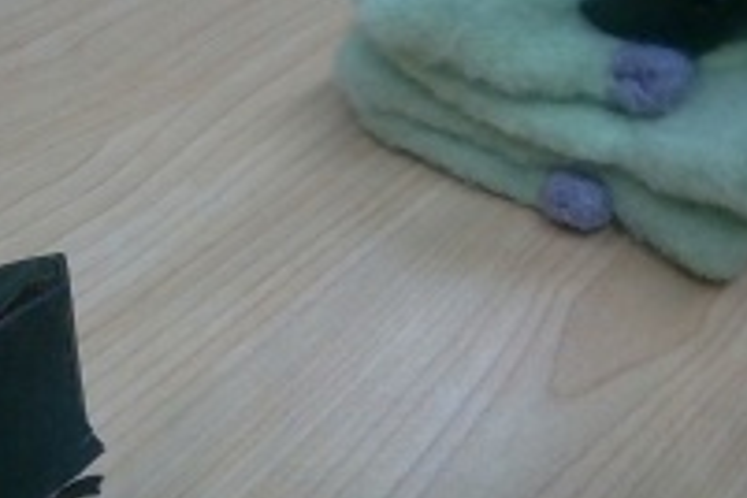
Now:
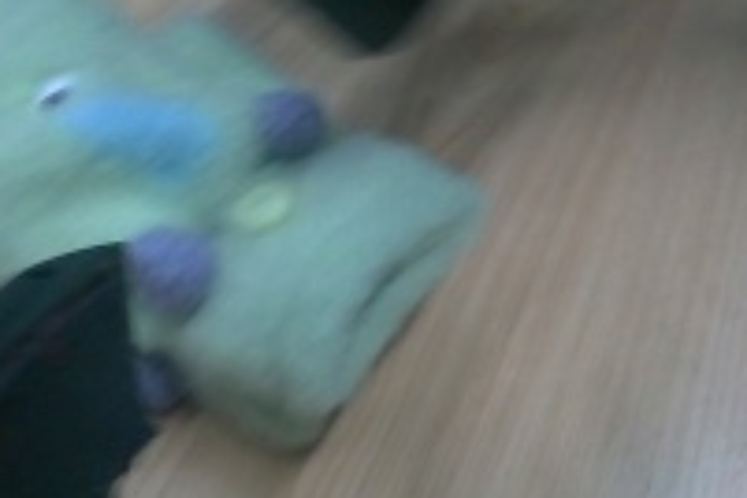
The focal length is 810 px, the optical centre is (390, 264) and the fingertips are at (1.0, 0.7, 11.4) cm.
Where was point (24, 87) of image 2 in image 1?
out of view
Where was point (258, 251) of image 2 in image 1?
[723, 82]
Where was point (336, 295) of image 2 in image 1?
out of view
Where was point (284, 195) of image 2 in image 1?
out of view
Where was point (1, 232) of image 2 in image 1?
[514, 34]
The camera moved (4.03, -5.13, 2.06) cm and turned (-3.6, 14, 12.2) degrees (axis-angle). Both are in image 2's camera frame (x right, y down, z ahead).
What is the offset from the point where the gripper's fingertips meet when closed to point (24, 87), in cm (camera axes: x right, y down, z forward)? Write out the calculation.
Match in image 1: out of view, so can't triangulate
Depth ≈ 14.8 cm
Right of the camera = (x - centre x) * depth / focal length = (24 - 390) * 14.8 / 810 = -6.7 cm
Down from the camera = (y - centre y) * depth / focal length = (87 - 264) * 14.8 / 810 = -3.2 cm
Offset = (right, down, depth) - fingertips = (-6.7, -3.2, 14.8) - (1.0, 0.7, 11.4) = (-7.7, -3.9, 3.4) cm
Between the fingers? no
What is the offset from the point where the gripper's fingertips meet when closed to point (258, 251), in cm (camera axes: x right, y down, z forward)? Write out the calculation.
Match in image 1: (723, 82)
Lens distortion: small
With the camera's turn undone = (723, 82) rotated by (3.6, -14, -12.2) degrees = (466, -3)
Shift in y = -3 - 251 = -254 px
Pixels from centre = -3 - 264 = -267 px
Depth = (focal length * move down - pixels from centre * move ahead) / shift = (810 * (-5.13) - (-267) * 2.06) / (-254) = (-4155.3 - (-550.02)) / (-254) = -3605.28 / (-254) = 14.2 cm
Right of the camera = (x - centre x) * depth / focal length = (258 - 390) * 14.2 / 810 = -2.3 cm
Down from the camera = (y - centre y) * depth / focal length = (251 - 264) * 14.2 / 810 = -0.2 cm
Offset = (right, down, depth) - fingertips = (-2.3, -0.2, 14.2) - (1.0, 0.7, 11.4) = (-3.3, -0.9, 2.8) cm
Between the fingers? no
